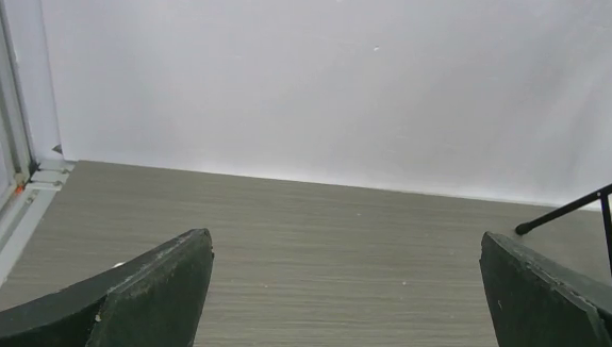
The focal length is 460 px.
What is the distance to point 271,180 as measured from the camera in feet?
2.465

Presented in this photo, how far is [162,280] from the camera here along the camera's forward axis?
0.115 meters

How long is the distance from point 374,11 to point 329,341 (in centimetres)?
43.7

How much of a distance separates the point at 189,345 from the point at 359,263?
50.8 centimetres

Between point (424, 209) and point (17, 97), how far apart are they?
614mm

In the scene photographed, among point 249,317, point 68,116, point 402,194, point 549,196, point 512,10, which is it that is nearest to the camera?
point 249,317

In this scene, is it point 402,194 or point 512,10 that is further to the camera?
point 402,194

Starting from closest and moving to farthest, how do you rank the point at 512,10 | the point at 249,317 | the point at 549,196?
1. the point at 249,317
2. the point at 512,10
3. the point at 549,196

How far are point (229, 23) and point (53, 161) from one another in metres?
0.340

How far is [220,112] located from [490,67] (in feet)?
1.371

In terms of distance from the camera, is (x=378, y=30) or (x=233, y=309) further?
(x=378, y=30)

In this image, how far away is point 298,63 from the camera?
672 mm

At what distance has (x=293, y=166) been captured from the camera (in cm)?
76.9

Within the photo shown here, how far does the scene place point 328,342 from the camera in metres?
0.516

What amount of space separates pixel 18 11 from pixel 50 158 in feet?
0.702

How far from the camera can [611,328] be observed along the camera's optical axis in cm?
7.0

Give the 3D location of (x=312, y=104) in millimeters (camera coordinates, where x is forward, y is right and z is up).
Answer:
(709, 12, 104)

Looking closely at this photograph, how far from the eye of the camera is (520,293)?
10.8 centimetres

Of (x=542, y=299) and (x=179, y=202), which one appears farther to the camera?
(x=179, y=202)

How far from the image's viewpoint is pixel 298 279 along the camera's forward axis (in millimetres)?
586

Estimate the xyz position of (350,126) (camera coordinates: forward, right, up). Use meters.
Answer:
(0.735, 0.073, 0.075)

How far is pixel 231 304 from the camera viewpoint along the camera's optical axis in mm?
539

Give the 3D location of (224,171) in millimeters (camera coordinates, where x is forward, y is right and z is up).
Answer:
(768, -131, 2)
